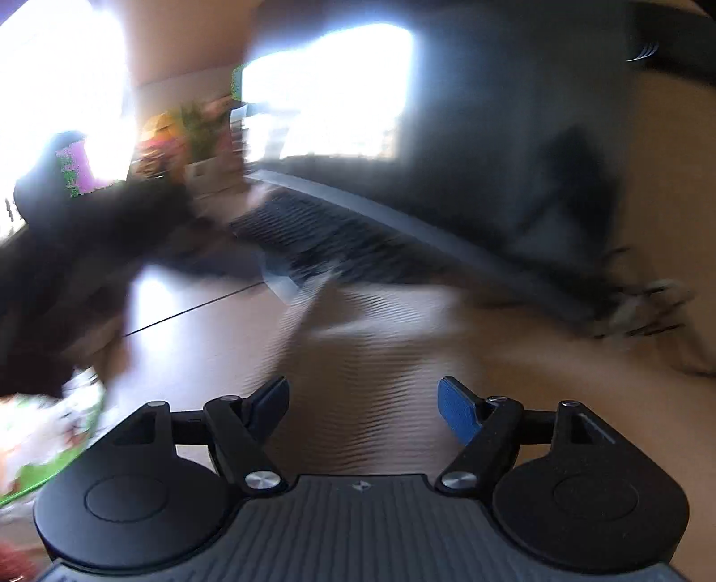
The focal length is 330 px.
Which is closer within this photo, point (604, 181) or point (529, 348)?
point (604, 181)

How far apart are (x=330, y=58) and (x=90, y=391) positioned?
1.648 feet

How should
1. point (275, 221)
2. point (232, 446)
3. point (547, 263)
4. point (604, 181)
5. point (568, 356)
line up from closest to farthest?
point (232, 446) → point (604, 181) → point (547, 263) → point (568, 356) → point (275, 221)

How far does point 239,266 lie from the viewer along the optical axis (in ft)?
1.678

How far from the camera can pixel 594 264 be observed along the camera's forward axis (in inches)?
6.16

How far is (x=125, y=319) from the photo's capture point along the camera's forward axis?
0.412 meters

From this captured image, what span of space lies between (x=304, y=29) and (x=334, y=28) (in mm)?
107

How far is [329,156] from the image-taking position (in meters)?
0.408

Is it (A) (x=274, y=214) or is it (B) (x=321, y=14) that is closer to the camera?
(B) (x=321, y=14)

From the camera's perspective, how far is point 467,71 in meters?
0.189

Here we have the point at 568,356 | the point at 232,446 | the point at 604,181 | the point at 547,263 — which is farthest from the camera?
the point at 568,356

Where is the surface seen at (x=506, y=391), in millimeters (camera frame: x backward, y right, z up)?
(-264, 128, -81)

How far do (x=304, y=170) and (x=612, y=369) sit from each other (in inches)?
19.47

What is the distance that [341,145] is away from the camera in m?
0.374

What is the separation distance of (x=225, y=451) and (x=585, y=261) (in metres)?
0.196

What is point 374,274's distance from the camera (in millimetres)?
355

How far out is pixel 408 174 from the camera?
285 millimetres

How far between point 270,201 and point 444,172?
0.460m

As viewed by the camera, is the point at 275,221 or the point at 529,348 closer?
the point at 529,348

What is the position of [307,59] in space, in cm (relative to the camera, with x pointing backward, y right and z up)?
(-39.2, -7.8, 34.8)

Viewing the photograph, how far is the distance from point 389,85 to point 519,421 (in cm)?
30.0

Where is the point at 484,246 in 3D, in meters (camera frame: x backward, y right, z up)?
(-0.230, 0.090, 0.038)

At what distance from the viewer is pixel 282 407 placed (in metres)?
0.125
